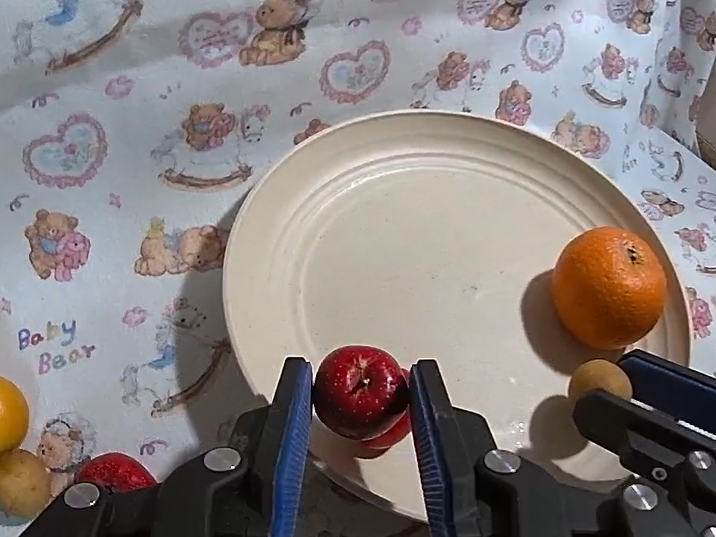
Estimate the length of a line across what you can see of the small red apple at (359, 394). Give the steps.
Physical span: about 2.8 cm
Edges: (359, 345), (359, 443)
Span in pixels = 443 - 345 = 98 px
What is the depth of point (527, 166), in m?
0.232
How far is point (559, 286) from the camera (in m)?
0.177
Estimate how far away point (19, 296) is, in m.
0.172
